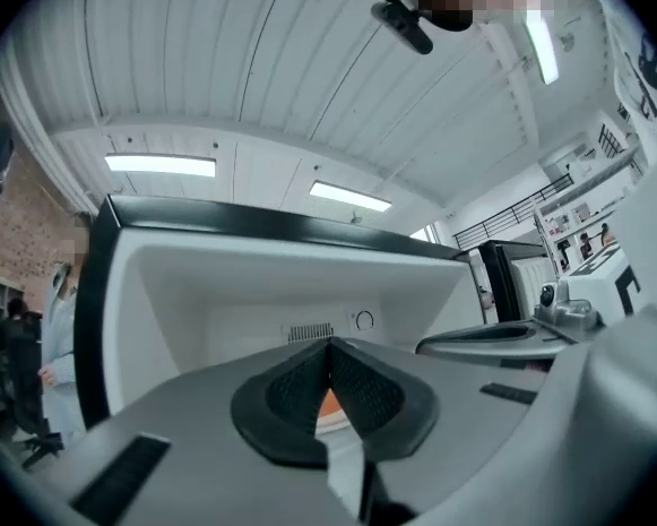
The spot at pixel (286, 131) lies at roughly 142.0 cm from the camera.
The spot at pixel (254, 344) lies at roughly 24.3 cm from the camera.
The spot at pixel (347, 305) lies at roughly 34.2 cm from the camera.
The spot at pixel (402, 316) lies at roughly 32.8 cm from the camera.
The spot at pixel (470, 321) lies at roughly 21.3 cm from the camera.
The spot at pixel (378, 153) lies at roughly 182.2 cm from the camera.
